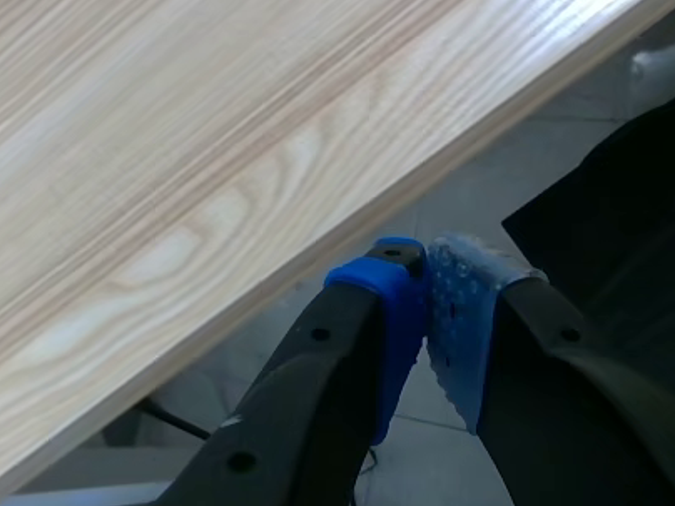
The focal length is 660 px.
Of the surface at (20, 62) and the table at (169, 75), the lower depth value goes to the table at (169, 75).
Of the two, the surface at (553, 161) and the surface at (662, 346), the one nearest the camera is the surface at (662, 346).
From where the picture was taken, the surface at (196, 87) is about 24 cm away.
The range from the camera to the surface at (572, 404) is 8 cm.
As far as I can tell, the surface at (622, 435) is 7 cm from the camera.
Seen from the camera, the surface at (632, 154) lies at a depth of 39 cm.
Between the surface at (662, 346) and the table at (169, 75), the distance is 29 cm.
